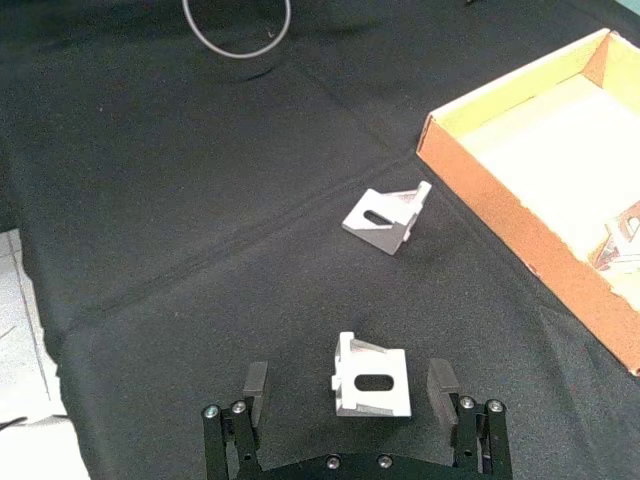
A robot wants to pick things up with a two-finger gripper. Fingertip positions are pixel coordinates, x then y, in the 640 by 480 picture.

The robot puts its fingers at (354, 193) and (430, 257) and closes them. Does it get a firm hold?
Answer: Yes

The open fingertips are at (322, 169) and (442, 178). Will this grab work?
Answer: No

